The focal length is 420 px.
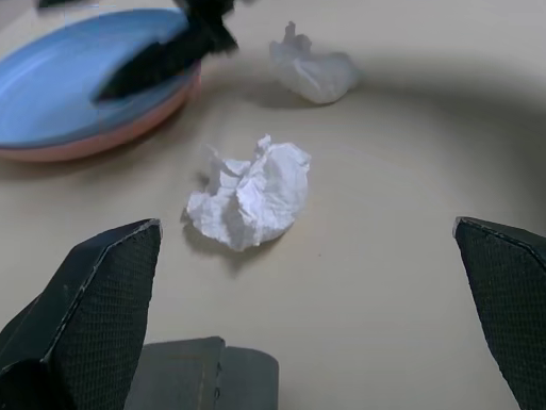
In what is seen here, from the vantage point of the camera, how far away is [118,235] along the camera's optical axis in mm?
82

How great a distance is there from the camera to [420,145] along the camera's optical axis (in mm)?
256

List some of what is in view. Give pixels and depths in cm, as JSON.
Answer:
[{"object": "salmon pink plate", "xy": [88, 143], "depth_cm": 27.0}, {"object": "round light blue plastic plate", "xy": [67, 78], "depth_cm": 37.1}]

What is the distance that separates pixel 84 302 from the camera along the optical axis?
6.4 cm

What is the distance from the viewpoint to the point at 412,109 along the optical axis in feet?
0.923

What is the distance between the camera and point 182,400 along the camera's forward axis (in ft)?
0.446

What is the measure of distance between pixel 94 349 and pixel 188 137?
0.790ft

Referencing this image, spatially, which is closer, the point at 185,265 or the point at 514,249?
the point at 514,249

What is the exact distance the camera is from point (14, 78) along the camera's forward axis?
36.4cm

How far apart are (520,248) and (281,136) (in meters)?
0.216

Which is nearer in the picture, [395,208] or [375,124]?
[395,208]

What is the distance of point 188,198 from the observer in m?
0.252

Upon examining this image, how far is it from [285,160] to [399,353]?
108 millimetres

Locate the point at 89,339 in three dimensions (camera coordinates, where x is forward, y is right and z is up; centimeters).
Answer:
(6.5, -2.9, -2.1)

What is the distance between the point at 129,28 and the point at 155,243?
36.5 centimetres

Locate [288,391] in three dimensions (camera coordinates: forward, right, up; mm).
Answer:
(168, 6, -74)

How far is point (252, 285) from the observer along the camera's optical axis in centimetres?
20.5

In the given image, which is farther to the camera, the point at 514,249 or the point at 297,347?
the point at 297,347
